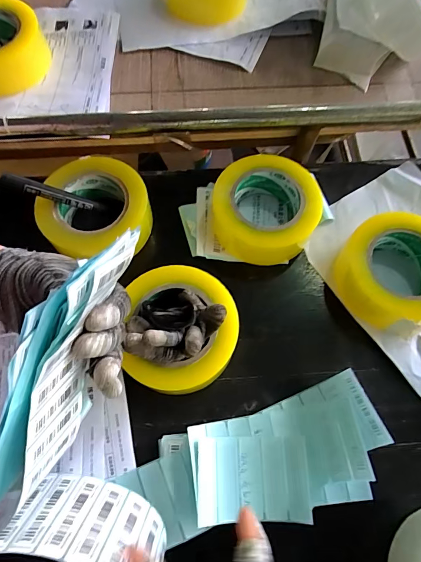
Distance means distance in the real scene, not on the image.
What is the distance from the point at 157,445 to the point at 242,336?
139mm

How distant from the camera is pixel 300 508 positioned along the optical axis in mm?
326

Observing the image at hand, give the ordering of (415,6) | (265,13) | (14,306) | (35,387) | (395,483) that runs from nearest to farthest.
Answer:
1. (35,387)
2. (14,306)
3. (395,483)
4. (415,6)
5. (265,13)

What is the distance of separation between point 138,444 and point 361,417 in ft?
0.707

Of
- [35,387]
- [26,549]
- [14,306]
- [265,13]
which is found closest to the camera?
[35,387]

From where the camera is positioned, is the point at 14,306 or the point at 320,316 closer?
the point at 14,306

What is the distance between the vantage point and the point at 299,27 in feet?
1.608

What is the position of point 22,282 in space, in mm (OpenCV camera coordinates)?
(-146, 1, 281)

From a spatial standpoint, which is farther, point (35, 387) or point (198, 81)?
point (198, 81)

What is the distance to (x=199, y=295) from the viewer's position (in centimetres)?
36.4

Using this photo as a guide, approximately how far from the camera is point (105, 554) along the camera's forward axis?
254 millimetres

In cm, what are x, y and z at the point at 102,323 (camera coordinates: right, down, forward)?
(-7.6, 3.0, 25.5)

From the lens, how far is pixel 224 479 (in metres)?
0.339

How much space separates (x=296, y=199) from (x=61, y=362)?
0.309 meters

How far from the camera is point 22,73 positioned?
46.1cm

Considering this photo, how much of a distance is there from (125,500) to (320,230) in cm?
34.8

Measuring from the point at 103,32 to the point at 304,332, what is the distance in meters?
0.479

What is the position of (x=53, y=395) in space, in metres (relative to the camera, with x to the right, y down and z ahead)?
(-0.104, 0.076, 0.240)

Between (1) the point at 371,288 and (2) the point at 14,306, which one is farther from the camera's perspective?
(1) the point at 371,288

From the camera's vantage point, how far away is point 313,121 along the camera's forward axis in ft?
1.383

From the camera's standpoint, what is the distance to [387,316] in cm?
36.8

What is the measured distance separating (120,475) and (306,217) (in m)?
0.318

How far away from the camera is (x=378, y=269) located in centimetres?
42.0
